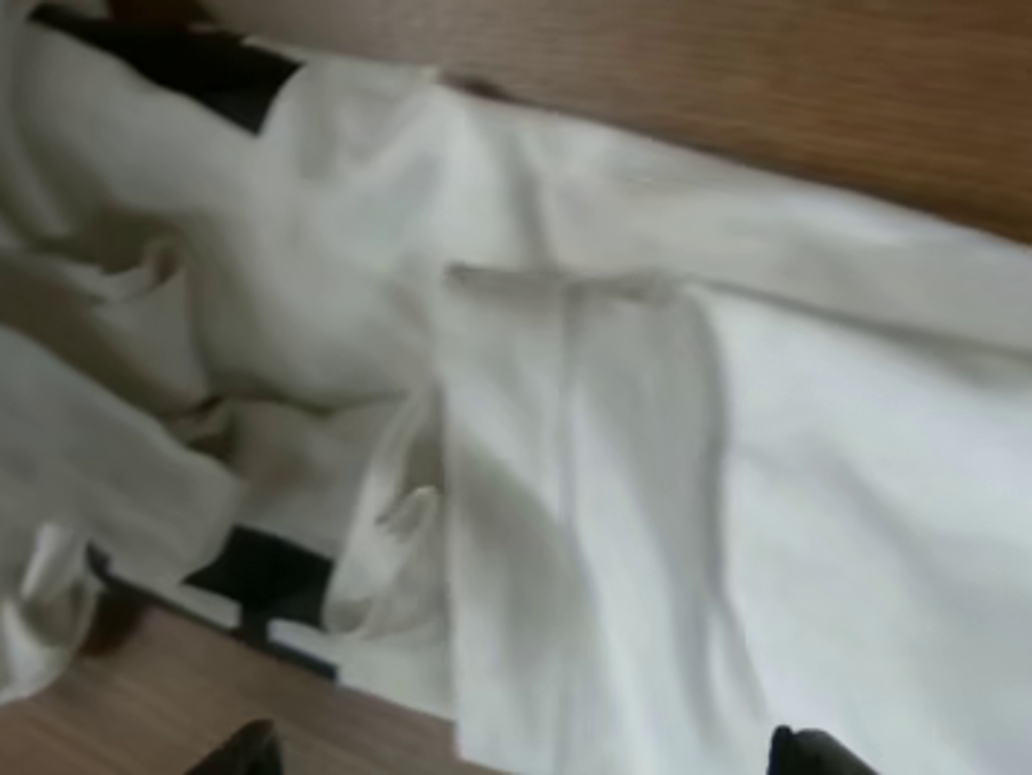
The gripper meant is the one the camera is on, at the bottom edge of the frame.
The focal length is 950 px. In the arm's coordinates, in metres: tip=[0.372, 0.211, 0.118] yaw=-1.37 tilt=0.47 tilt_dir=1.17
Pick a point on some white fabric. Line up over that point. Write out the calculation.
White fabric: at (872, 481)
Where the gripper would land: (751, 517)
Gap right in the image: about 0.022 m
Gap up in the image: about 0.010 m
Image right, in the arm's axes = (cos(yaw), sin(yaw)) = (cos(-1.37), sin(-1.37)) = (0.199, -0.980)
Image up, in the arm's axes = (-sin(yaw), cos(yaw)) = (0.980, 0.199)
Move = gap right * image right + gap up * image up = 0.022 * (0.199, -0.980) + 0.010 * (0.980, 0.199) = (0.014, -0.020) m
Goal = tip + move = (0.372, 0.211) + (0.014, -0.020) = (0.386, 0.191) m
Distance to move = sqrt(0.014^2 + (-0.020)^2) = 0.024 m
Already lined up (within 0.02 m)? 0.024 >= 0.02, so no
